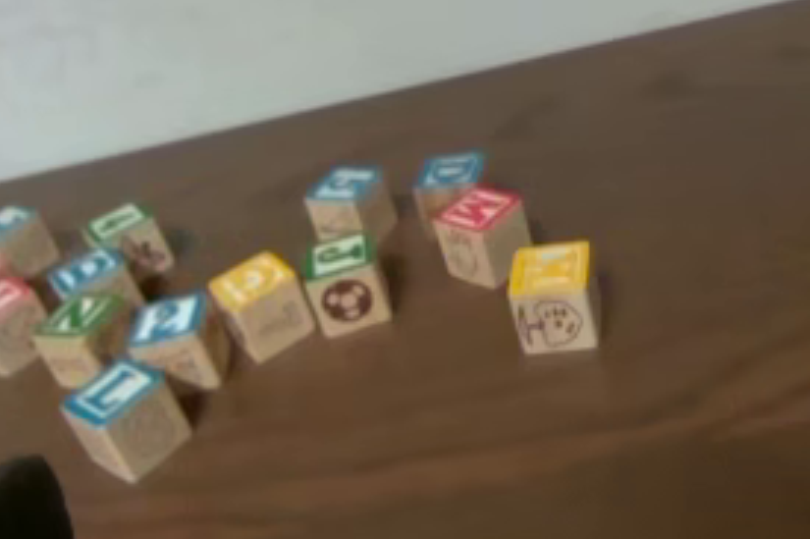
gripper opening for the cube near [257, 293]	32 millimetres
